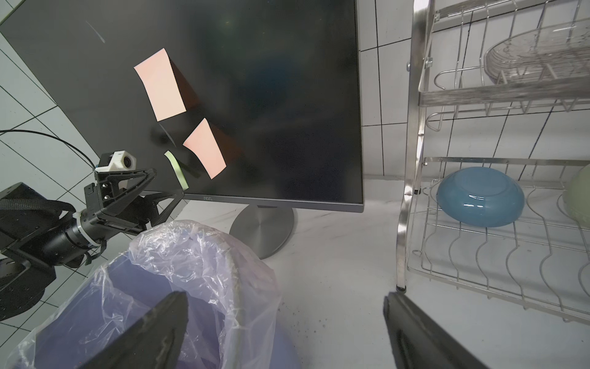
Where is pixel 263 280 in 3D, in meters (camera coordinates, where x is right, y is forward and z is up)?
(-0.025, 0.217, -0.094)

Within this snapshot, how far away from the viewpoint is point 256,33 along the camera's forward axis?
0.23 m

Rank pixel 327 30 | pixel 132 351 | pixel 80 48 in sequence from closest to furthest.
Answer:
pixel 132 351, pixel 327 30, pixel 80 48

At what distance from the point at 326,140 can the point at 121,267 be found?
0.30 meters

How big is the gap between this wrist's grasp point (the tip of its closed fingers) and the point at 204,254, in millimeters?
166

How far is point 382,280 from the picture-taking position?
0.40 metres

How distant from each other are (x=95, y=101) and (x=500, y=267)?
773 millimetres

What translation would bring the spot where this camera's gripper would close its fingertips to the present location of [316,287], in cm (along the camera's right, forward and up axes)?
(5.9, 33.3, -14.8)

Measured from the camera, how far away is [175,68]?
0.941ft

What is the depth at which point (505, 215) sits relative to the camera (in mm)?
330

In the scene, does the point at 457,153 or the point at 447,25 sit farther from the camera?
the point at 457,153

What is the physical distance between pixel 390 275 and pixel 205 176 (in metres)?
0.40

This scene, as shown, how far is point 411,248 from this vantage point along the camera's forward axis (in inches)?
16.33

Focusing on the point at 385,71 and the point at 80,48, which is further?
the point at 385,71

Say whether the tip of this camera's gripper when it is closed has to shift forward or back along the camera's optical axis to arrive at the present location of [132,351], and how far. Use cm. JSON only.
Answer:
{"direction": "back", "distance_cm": 3.1}

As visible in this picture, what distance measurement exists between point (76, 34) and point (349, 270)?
603 millimetres

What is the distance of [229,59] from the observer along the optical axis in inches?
9.93

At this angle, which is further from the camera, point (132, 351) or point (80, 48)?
point (80, 48)

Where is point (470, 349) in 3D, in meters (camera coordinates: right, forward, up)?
(0.261, 0.293, -0.218)

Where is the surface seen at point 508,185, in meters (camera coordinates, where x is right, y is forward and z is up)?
(0.360, 0.335, -0.001)

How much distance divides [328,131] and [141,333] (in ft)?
0.79

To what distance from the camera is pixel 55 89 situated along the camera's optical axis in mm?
418

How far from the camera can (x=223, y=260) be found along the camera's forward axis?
19.9 cm

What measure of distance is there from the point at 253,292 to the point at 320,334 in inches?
10.18

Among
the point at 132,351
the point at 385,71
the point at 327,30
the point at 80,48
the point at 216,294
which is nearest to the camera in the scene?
the point at 132,351

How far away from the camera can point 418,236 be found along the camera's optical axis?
427 mm

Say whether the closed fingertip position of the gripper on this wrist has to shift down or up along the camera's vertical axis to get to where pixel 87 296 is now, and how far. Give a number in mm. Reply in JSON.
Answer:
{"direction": "down", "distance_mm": 73}
